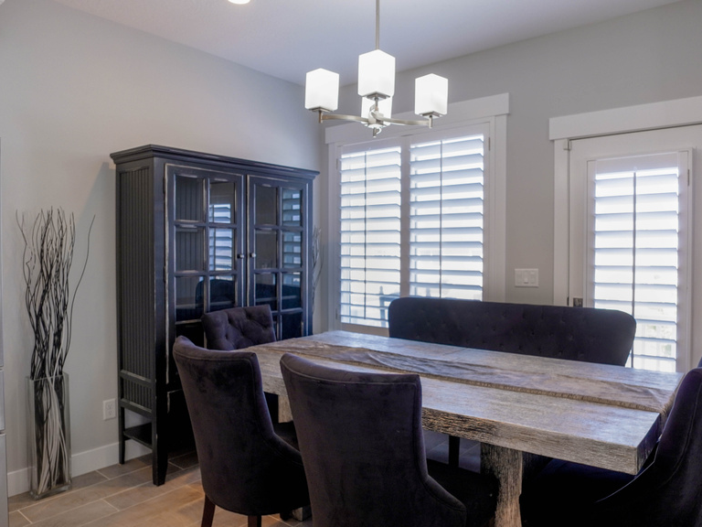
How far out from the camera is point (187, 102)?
11.6 ft

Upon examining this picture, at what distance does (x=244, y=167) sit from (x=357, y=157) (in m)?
1.10

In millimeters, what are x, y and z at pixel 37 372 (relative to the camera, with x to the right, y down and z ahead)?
(-1641, 575, 2859)

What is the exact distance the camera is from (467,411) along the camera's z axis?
1626 millimetres

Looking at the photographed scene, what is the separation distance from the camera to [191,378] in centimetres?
187

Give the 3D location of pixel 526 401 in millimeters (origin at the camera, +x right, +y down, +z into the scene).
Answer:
(602, 473, 1723)

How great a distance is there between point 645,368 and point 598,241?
29.7 inches

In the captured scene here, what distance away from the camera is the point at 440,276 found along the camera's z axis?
3.56 metres

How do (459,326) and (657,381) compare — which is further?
(459,326)

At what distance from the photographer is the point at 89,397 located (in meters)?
3.14

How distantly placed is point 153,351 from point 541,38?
293 cm

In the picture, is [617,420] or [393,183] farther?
[393,183]

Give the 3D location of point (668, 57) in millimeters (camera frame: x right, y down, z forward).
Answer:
(1720, -1116, 2653)

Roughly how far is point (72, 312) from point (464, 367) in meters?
2.23

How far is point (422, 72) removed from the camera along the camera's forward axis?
3.71 metres

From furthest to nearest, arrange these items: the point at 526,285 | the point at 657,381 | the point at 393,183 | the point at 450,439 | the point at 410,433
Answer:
the point at 393,183 → the point at 526,285 → the point at 450,439 → the point at 657,381 → the point at 410,433

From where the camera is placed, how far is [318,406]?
144 cm

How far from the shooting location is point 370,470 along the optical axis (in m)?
1.41

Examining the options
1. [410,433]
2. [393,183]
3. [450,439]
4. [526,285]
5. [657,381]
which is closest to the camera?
[410,433]

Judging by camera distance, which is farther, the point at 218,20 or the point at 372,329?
the point at 372,329

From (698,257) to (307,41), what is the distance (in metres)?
2.63

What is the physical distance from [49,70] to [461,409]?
2814 millimetres

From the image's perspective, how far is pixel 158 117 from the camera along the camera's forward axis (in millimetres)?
3385
